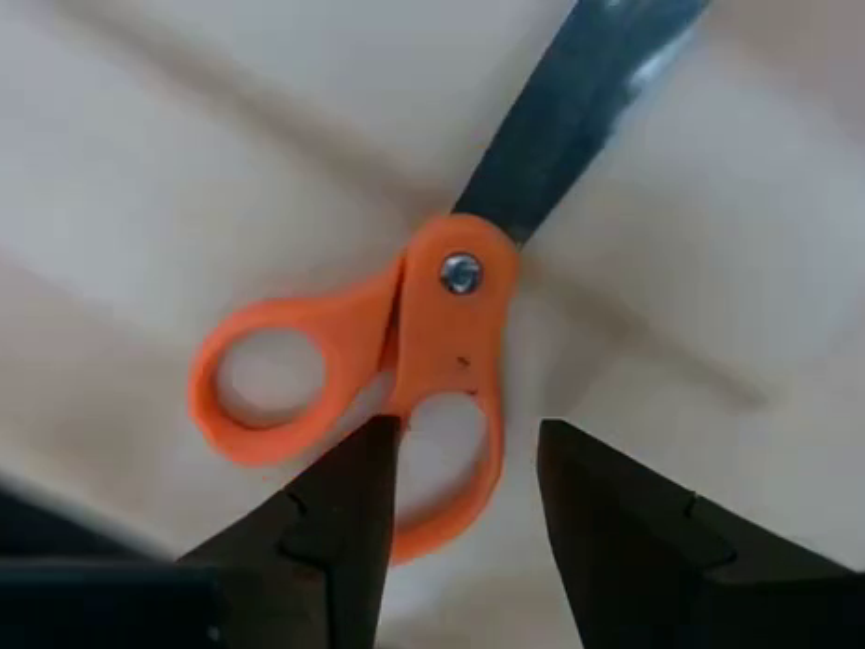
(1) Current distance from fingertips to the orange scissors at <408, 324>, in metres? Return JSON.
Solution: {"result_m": 0.028}
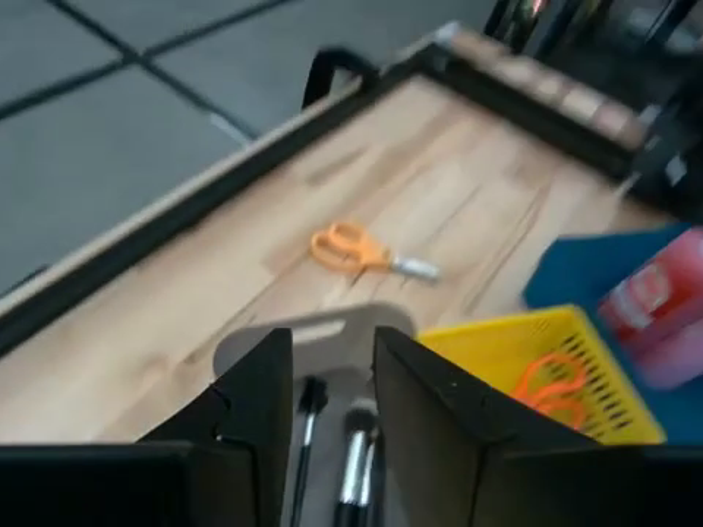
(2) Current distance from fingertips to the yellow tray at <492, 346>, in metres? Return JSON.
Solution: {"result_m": 0.312}
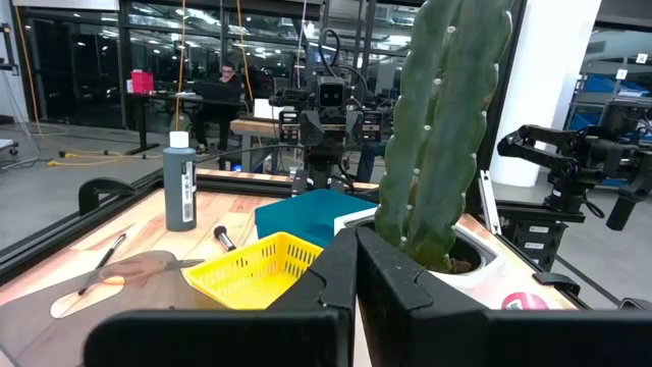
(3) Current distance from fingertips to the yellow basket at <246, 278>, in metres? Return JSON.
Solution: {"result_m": 0.336}
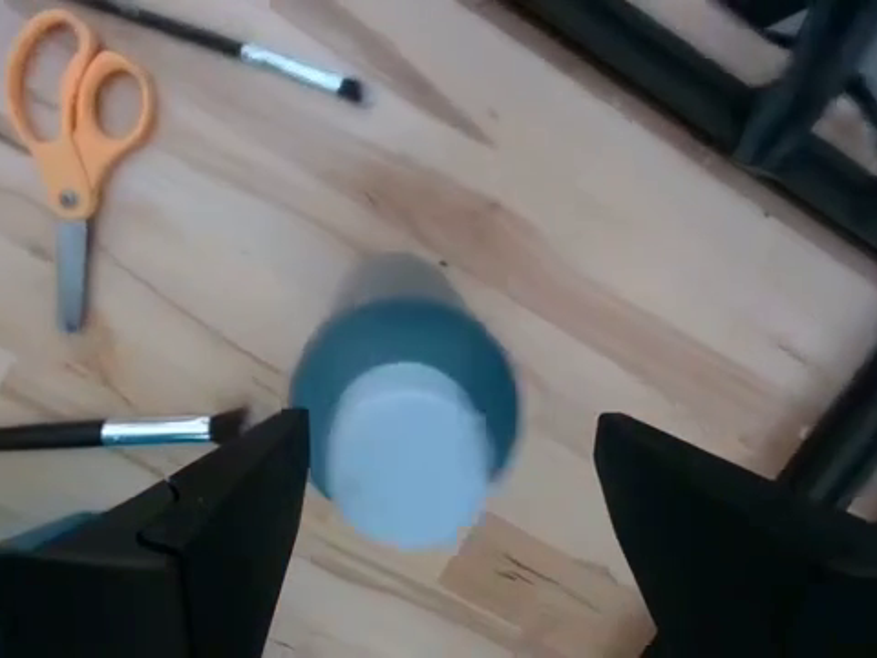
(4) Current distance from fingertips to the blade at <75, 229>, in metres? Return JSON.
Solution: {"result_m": 0.203}
